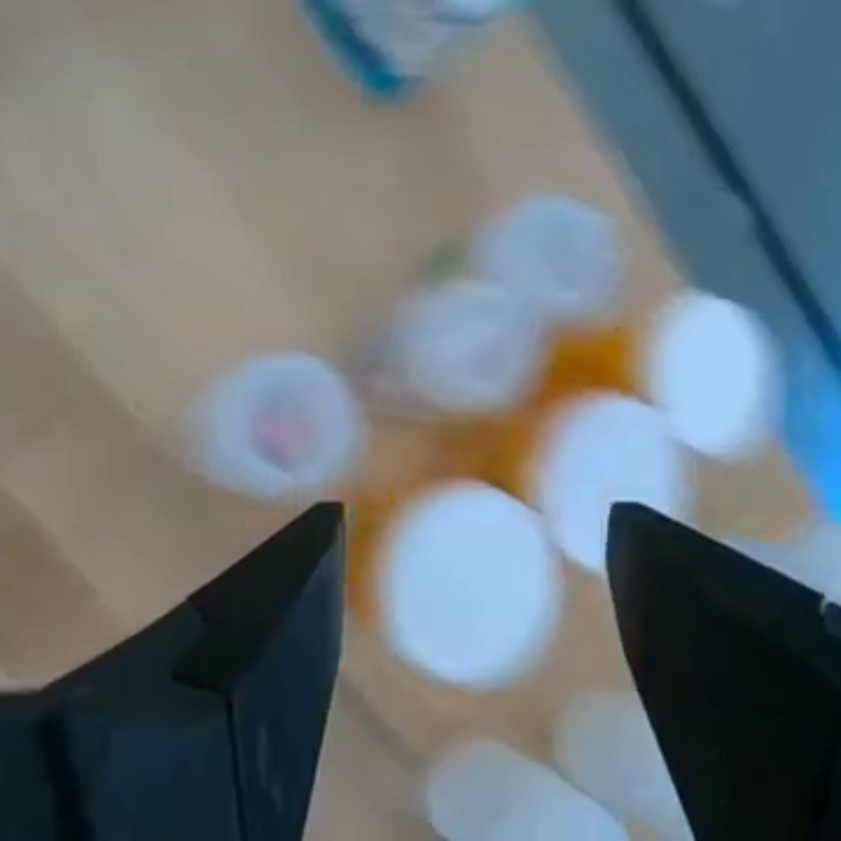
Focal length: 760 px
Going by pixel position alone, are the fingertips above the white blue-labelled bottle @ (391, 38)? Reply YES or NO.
NO.
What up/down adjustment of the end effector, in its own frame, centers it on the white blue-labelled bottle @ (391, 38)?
8.1 centimetres up.
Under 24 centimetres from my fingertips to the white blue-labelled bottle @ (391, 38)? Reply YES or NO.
YES.
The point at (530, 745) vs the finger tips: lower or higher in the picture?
Lower.
